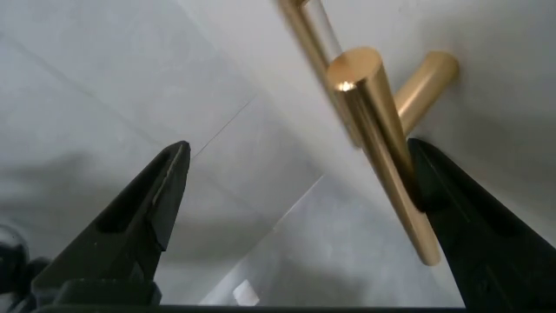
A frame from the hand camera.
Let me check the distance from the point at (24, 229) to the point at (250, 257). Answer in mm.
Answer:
roughly 564 mm
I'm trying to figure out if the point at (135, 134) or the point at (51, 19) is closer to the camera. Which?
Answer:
the point at (51, 19)
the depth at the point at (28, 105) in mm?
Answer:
roughly 449 mm
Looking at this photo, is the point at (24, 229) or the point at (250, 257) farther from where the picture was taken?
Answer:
the point at (250, 257)
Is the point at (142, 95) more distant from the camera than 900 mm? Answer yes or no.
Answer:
no
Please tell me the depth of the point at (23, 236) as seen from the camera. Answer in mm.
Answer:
roughly 549 mm
